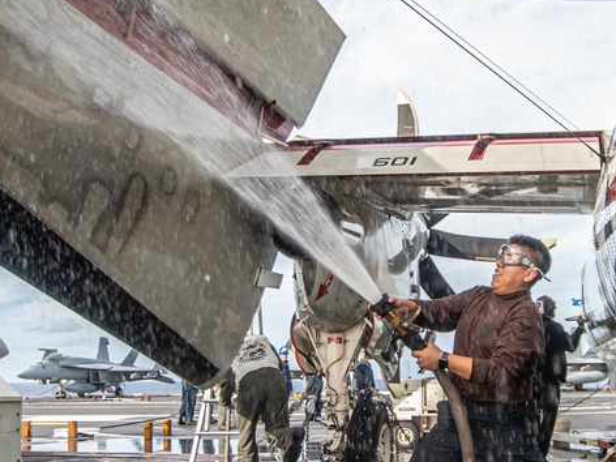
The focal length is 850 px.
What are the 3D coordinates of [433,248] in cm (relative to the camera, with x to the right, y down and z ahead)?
(182, 25, 1221)

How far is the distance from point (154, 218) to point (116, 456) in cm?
971

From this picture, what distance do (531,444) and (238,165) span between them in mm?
3552

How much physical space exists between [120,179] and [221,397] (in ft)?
14.1

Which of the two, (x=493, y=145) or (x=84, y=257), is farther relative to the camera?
(x=493, y=145)

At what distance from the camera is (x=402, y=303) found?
420 centimetres

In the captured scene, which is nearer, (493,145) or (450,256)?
(493,145)

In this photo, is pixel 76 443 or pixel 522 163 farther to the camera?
pixel 76 443

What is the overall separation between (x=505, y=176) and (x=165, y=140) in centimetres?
285

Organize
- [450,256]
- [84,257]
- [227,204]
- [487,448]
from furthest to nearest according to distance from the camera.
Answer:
[450,256], [227,204], [84,257], [487,448]

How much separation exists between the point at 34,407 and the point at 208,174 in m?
39.0

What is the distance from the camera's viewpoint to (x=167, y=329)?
6.42 m

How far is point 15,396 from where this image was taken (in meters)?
5.51

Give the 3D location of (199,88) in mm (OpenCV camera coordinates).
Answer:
(-698, -931, 5768)

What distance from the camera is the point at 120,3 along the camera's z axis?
4927 millimetres

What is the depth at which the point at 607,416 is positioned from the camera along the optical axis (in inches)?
982

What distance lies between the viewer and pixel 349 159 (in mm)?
7485

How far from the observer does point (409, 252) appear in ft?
33.3

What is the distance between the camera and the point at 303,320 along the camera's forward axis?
8945 mm

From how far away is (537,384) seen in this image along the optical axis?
489 centimetres

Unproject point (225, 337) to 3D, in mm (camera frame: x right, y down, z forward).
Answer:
(-636, 835, 6770)

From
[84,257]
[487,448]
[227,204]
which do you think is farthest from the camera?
[227,204]

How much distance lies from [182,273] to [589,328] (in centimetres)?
474
